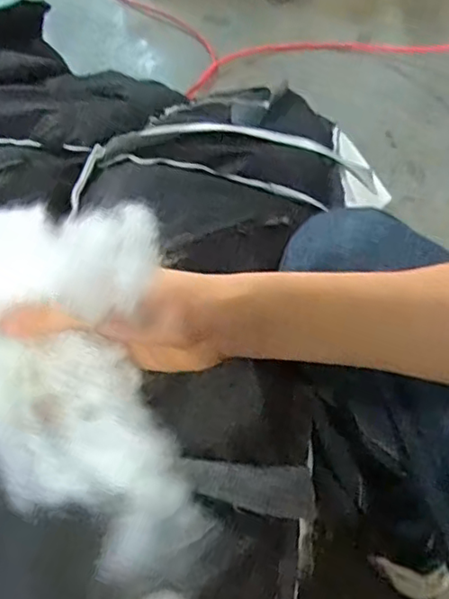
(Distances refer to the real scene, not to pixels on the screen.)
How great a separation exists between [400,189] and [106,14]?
2.964ft

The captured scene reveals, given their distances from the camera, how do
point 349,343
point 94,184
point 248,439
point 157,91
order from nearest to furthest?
point 349,343 → point 248,439 → point 94,184 → point 157,91

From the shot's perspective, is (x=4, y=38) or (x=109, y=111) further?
(x=4, y=38)

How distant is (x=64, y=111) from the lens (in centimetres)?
65.0

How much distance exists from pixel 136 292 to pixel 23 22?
93.9 cm

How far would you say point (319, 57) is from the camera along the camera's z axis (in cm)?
131.4

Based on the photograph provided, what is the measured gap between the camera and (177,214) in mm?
517

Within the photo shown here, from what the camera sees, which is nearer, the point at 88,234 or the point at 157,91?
the point at 88,234

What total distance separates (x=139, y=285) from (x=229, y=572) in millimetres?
211

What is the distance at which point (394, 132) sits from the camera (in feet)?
3.931

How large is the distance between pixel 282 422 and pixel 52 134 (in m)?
0.363

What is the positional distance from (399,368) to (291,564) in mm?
158

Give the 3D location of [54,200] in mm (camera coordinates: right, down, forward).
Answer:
(-152, -90, 543)

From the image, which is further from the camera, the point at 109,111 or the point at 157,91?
the point at 157,91

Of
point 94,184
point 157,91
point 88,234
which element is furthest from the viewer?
point 157,91

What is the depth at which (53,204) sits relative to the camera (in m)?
0.540

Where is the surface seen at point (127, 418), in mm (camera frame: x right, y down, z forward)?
(-48, 58, 315)

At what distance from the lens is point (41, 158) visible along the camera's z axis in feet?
1.897

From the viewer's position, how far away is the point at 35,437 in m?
0.310

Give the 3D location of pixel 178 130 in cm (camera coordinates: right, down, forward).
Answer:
(-4.8, -17.7, 61.9)

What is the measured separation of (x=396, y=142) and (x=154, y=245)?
3.348 ft

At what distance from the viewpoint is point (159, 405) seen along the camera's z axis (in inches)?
16.60

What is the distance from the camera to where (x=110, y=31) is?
54.19 inches
